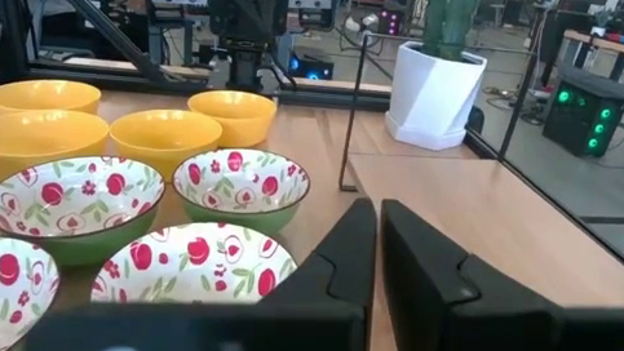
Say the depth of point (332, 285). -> 0.064 m
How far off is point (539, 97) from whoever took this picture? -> 3.656 m
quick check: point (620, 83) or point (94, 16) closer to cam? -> Point (94, 16)
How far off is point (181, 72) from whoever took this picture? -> 0.771 m
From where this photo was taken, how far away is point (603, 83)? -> 3.117 m
